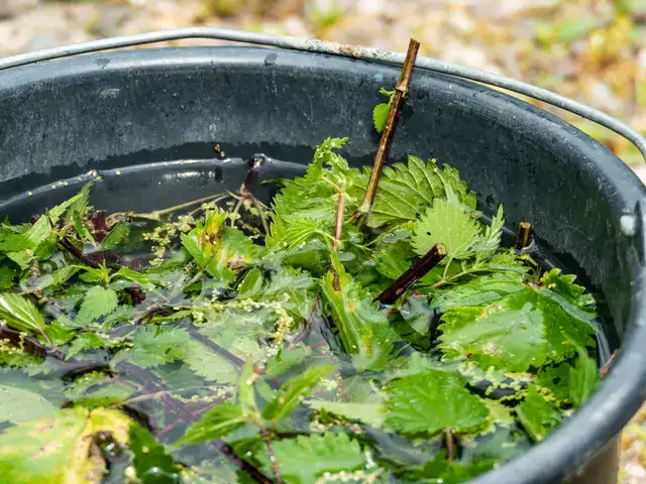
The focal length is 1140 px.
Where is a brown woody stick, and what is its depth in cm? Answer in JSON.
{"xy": [389, 133], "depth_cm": 52.4}
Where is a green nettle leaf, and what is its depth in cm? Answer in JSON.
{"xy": [515, 331], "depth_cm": 45.1}
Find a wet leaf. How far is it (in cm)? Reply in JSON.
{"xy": [432, 404], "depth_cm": 41.5}
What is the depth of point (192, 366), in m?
0.452
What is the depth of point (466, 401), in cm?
41.7
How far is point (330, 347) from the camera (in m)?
0.463
